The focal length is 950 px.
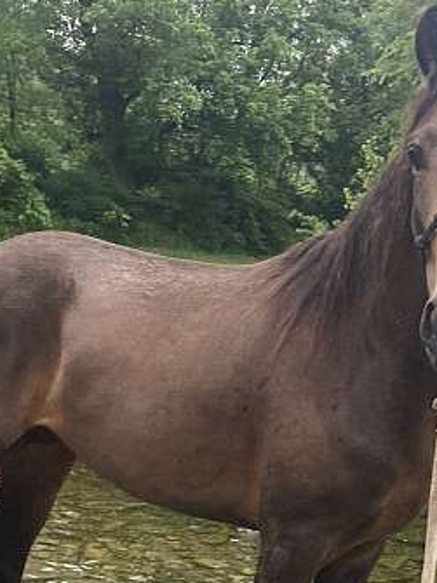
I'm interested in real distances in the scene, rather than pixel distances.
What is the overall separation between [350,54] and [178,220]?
10.3 meters

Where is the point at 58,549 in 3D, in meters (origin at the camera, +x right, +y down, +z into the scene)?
(-1.08, 1.75, 6.49)

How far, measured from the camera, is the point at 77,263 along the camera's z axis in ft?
13.6

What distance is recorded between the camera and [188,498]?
3.69m

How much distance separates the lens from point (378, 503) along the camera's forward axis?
324cm

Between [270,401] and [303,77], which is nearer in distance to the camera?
[270,401]

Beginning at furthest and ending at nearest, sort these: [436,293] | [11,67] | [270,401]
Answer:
[11,67], [270,401], [436,293]

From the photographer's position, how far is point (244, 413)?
354cm

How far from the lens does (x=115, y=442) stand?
379cm

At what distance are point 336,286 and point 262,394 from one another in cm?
49

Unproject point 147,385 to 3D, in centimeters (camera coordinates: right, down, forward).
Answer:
(-28, 37, 374)

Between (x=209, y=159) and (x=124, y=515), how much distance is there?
105ft

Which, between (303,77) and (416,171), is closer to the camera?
(416,171)

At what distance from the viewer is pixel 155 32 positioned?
3631 centimetres

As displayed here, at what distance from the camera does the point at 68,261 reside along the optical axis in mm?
4144

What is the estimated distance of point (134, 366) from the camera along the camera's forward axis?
3.79 m

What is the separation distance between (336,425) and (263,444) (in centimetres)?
32

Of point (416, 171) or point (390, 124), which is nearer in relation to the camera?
point (416, 171)

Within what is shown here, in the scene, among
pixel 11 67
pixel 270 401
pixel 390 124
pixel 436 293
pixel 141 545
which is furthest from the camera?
pixel 11 67

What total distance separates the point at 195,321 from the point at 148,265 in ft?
1.56

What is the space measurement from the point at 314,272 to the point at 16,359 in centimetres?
127

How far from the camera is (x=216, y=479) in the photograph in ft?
11.8

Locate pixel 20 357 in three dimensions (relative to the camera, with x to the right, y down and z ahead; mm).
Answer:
(-806, 273, 3947)
